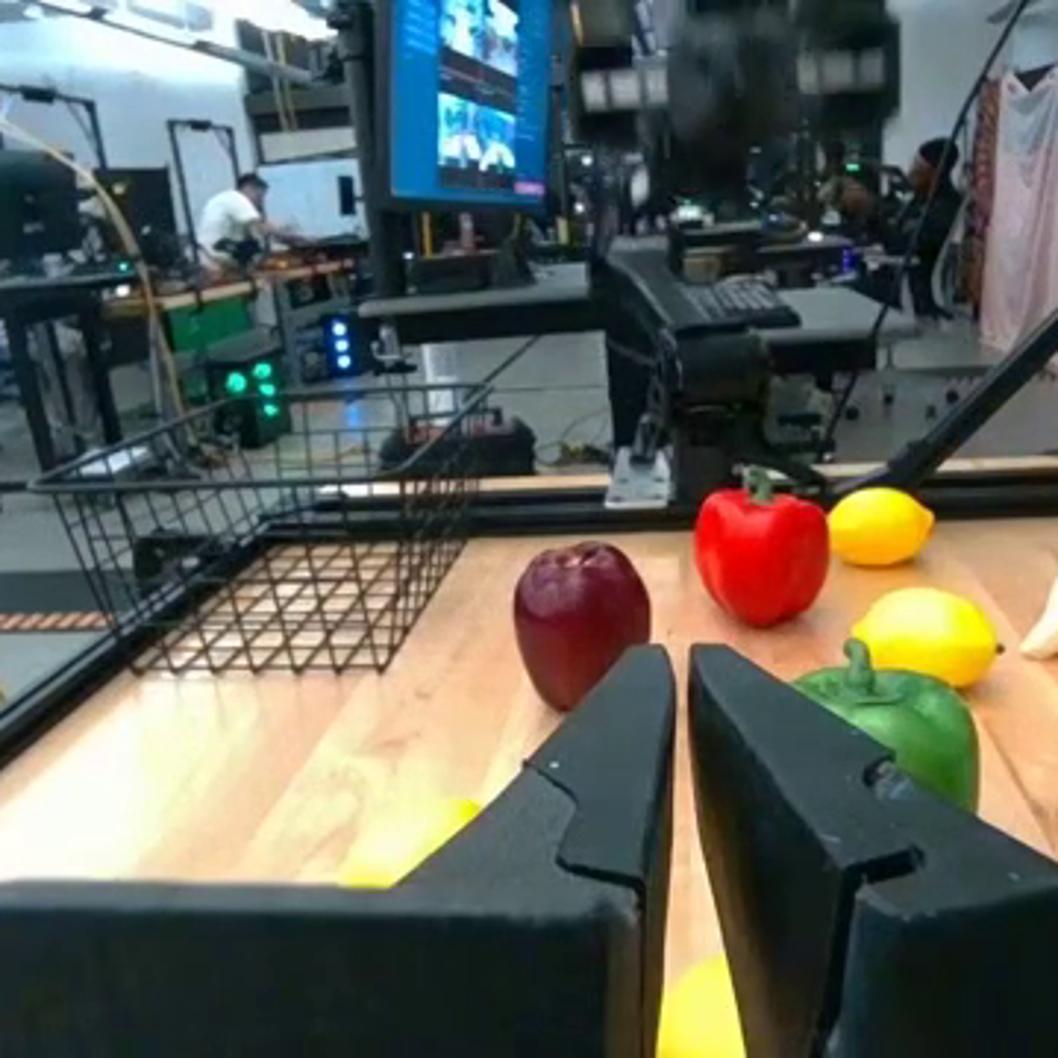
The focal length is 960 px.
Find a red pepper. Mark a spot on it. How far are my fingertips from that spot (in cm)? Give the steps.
Where the fingertips would meet: at (680, 706), depth ≈ 11.0 cm
Red pepper: at (765, 559), depth ≈ 54.7 cm
Forward = object depth - fingertip depth = 54.7 - 11.0 = 43.7 cm
Right of the fingertips ≈ 8.9 cm
Down from the fingertips ≈ -0.8 cm
Total distance = √(forward² + right² + down²) = √(43.7² + 8.9² + (-0.8)²) = 44.6 cm
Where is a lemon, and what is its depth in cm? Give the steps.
Location: (927, 633)
Edge pixels: (861, 618), (993, 648)
Size in pixels = √((993 - 861)² + (648 - 618)²) = 135 px
Real size ≈ 6.5 cm
Distance from the camera = focal length · real size / size in pixels = 960 · 6.5 / 135 = 46.2 cm
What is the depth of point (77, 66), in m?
4.67
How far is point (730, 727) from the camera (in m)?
0.09
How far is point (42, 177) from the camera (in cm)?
392.2
